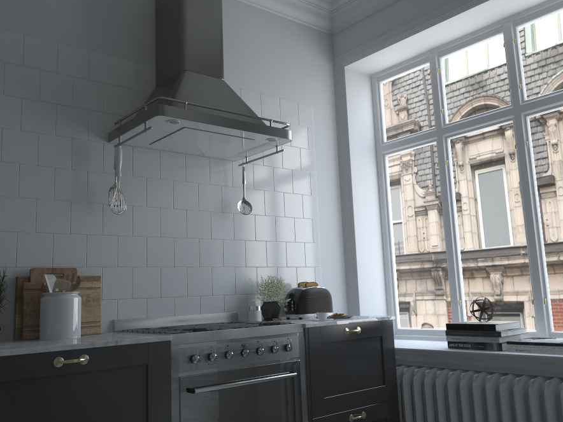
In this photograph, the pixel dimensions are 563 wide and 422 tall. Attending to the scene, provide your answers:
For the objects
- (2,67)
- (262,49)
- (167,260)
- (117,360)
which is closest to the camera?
(117,360)

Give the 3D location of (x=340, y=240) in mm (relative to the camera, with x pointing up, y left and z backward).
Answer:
(-216, -427, -4089)

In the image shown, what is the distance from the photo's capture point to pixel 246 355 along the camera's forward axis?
268 centimetres

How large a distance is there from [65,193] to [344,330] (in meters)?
1.65

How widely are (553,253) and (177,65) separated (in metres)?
2.42

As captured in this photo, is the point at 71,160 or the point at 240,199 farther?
the point at 240,199

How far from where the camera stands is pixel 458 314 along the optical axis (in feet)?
12.2

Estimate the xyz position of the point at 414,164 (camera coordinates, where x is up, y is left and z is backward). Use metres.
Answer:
(0.34, -0.97, -4.11)

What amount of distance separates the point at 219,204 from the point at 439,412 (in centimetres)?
173

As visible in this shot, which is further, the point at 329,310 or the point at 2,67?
the point at 329,310

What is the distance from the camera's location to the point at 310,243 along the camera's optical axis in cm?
389

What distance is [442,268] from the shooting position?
12.7 ft

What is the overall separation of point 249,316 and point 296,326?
506mm

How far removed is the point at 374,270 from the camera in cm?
415

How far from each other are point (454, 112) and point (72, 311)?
9.04 ft

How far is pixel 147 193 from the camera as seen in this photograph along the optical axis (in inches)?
124

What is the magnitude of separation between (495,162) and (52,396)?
113 inches

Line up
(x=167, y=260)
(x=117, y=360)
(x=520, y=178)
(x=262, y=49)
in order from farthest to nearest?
(x=262, y=49) → (x=520, y=178) → (x=167, y=260) → (x=117, y=360)

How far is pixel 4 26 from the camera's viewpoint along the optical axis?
279 centimetres

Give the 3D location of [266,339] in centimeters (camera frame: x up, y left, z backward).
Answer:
(-63, 7, -279)

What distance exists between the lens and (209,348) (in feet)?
8.46

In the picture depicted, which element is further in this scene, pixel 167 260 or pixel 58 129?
pixel 167 260

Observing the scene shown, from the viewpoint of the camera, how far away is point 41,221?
277 cm
